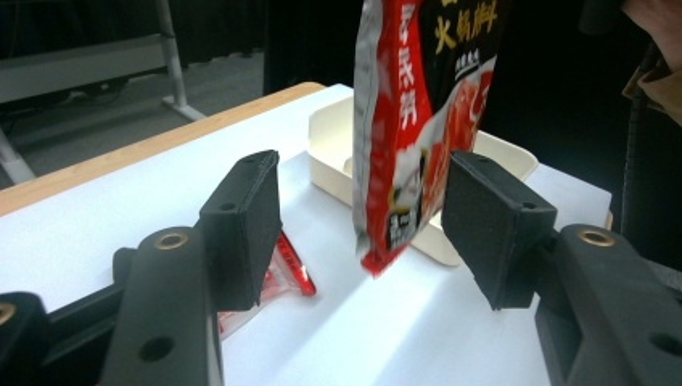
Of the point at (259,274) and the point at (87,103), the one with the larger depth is the point at (87,103).
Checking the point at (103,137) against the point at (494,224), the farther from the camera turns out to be the point at (103,137).
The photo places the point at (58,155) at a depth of one hundred fifty-one centimetres.
